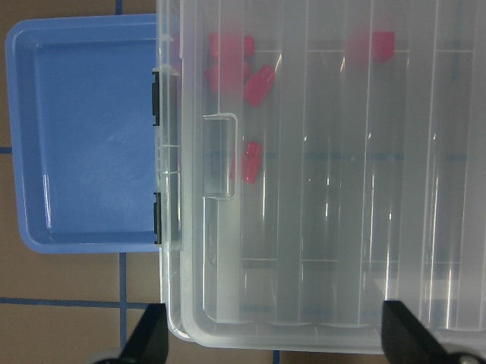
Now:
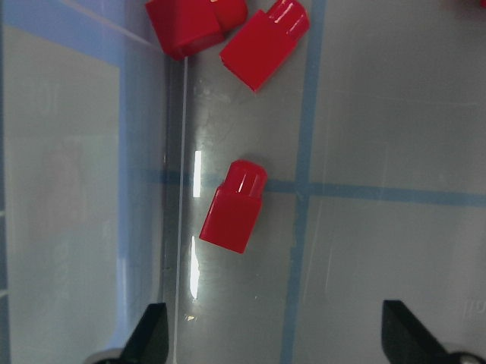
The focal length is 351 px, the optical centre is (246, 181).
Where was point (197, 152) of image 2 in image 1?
[227, 140]
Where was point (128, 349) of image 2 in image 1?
on the gripper
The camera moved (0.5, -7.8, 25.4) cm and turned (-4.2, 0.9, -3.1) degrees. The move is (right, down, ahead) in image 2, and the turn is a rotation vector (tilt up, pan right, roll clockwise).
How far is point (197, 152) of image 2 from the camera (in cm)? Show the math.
Same point in image 1: (227, 140)
Lens distortion: small
With the camera's turn undone = (227, 140) rotated by (4.2, -0.9, 3.1) degrees = (224, 112)
Disparity in y = 112 - 152 = -40 px
Pixels from centre = 112 - 181 = -69 px
Depth = (focal length * move down - pixels from centre * move ahead) / disparity = (351 * (-7.8) - (-69) * 25.4) / (-40) = (-2737.8 - (-1752.6)) / (-40) = -985.2 / (-40) = 24.6 cm
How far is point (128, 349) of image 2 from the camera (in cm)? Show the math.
Same point in image 1: it moves with the camera, so can't triangulate
Estimated depth: about 11.2 cm
